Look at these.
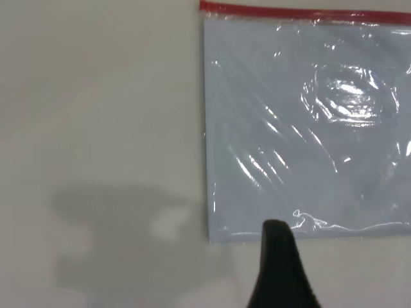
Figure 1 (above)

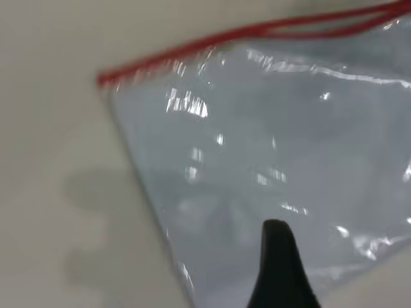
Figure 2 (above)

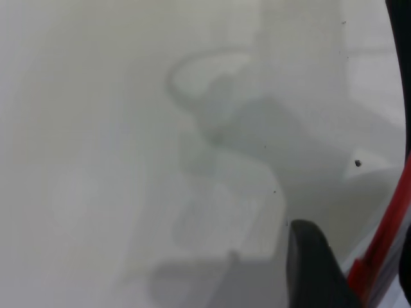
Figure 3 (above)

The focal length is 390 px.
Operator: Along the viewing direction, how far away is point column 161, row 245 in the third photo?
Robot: In camera coordinates, point column 161, row 245 in the third photo has a depth of 251 mm.
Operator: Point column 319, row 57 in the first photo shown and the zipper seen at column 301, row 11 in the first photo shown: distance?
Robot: The real-world distance between point column 319, row 57 in the first photo shown and the zipper seen at column 301, row 11 in the first photo shown is approximately 51 mm.
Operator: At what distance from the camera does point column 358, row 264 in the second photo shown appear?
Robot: The distance from the camera to point column 358, row 264 in the second photo shown is 331 mm.
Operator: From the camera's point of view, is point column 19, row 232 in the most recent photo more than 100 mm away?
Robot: yes
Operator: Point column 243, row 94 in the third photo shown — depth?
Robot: The distance between the lens and point column 243, row 94 in the third photo shown is 276 mm.
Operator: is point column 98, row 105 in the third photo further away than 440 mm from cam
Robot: no
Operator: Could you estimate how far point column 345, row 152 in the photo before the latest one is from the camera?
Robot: The range from the camera to point column 345, row 152 in the photo before the latest one is 338 mm.
